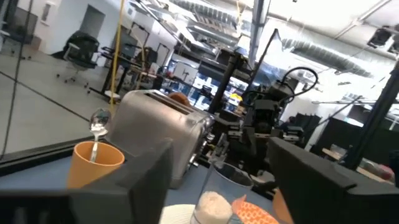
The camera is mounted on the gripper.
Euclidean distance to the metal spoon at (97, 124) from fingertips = 13 inches
